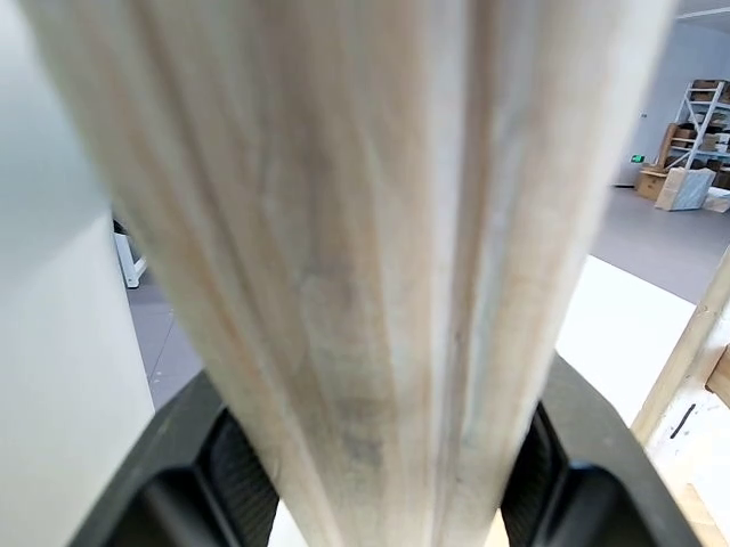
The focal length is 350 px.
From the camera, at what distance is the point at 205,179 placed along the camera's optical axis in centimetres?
4.0

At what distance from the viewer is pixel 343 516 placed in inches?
2.67

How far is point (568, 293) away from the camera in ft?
0.162

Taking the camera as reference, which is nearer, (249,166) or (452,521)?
(249,166)

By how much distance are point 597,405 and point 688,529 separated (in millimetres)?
20

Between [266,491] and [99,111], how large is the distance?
6.5 cm

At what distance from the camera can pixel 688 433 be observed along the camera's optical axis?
0.682 ft

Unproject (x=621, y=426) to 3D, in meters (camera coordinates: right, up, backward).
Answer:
(0.039, -0.023, -0.057)

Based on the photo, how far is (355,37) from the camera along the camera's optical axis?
0.033m

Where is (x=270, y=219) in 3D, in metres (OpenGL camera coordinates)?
(-0.013, 0.009, -0.042)

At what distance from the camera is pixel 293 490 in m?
0.066

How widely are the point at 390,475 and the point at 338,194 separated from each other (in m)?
0.049

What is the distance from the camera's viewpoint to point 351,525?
0.069 meters

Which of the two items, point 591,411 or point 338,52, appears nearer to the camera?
point 338,52

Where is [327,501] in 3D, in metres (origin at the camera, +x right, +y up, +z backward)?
(-0.010, -0.041, -0.066)

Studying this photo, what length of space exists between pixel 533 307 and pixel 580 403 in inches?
0.98

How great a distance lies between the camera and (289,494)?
0.067m

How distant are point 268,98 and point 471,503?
72mm

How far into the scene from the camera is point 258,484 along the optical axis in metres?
0.064

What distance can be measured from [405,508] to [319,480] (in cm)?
1.7
